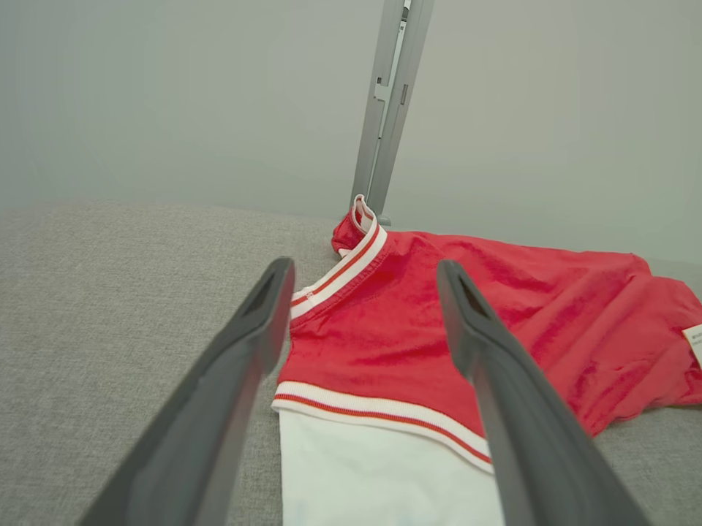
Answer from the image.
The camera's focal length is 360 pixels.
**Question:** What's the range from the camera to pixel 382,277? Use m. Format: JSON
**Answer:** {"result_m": 0.271}

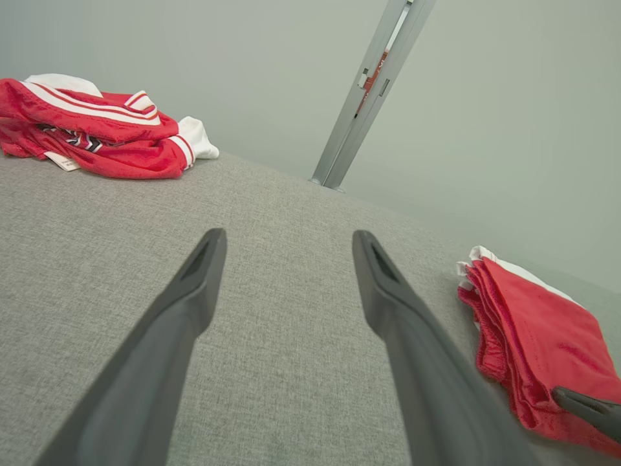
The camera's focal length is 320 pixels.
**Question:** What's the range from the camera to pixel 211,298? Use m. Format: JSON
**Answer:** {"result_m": 0.084}

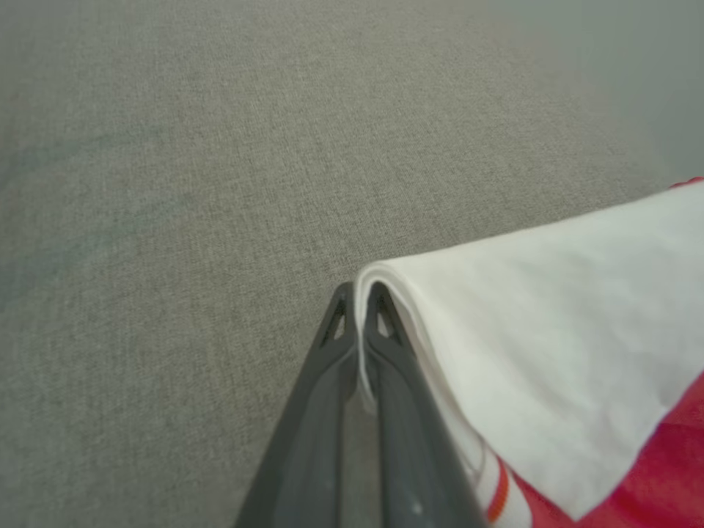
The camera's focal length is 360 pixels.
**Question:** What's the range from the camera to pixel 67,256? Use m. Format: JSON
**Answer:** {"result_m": 0.141}

